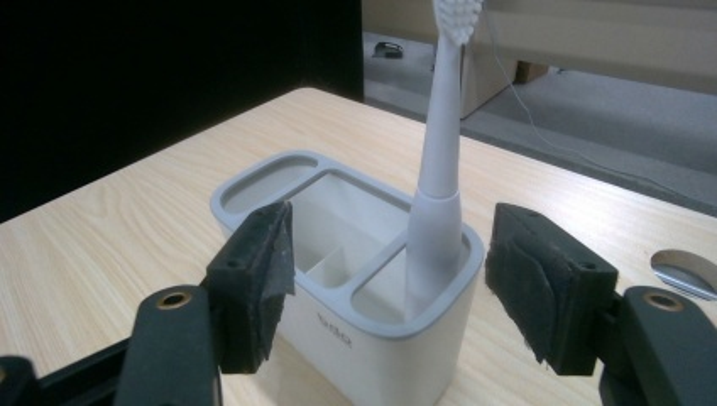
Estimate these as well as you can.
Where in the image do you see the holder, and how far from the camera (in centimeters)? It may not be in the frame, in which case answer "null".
(339, 254), 27.3cm
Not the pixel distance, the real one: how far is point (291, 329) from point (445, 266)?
11.4cm.
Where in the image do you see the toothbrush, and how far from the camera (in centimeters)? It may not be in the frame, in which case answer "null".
(440, 180), 13.5cm
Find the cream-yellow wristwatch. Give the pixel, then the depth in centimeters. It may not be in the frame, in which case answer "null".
null
